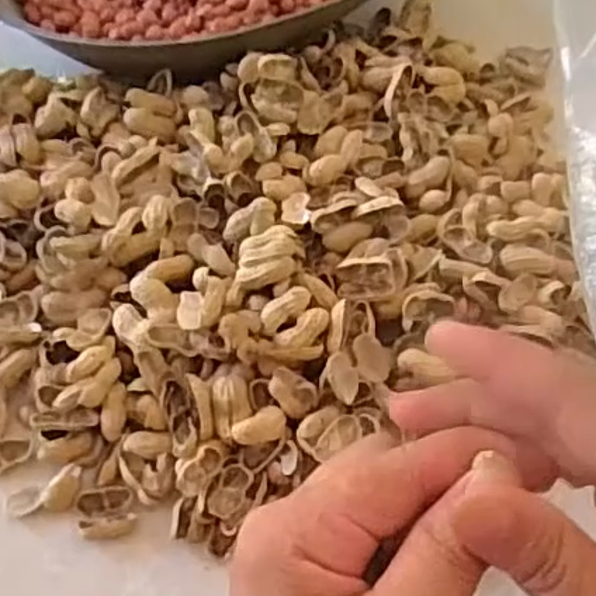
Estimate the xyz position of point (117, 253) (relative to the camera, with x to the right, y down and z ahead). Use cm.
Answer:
(-7.7, -1.8, 34.1)

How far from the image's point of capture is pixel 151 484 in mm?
308

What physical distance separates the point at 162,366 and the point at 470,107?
21.6cm

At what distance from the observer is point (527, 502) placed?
189 mm

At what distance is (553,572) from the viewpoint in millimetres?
184

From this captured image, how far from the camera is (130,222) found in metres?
0.343

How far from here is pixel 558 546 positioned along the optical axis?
7.30 inches

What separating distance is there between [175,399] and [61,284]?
7.2 cm

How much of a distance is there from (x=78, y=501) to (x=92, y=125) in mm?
182

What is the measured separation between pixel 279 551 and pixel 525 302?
174 mm

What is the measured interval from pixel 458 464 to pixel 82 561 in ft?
0.539

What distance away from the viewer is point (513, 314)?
1.064 ft

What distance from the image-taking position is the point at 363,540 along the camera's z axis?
0.200 meters

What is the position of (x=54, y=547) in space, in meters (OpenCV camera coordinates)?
(-0.093, 0.097, 0.302)

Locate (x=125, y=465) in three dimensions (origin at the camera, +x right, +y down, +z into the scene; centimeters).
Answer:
(-6.8, 6.7, 31.0)

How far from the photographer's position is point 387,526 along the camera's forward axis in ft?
0.662

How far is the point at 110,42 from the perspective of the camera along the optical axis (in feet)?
1.319
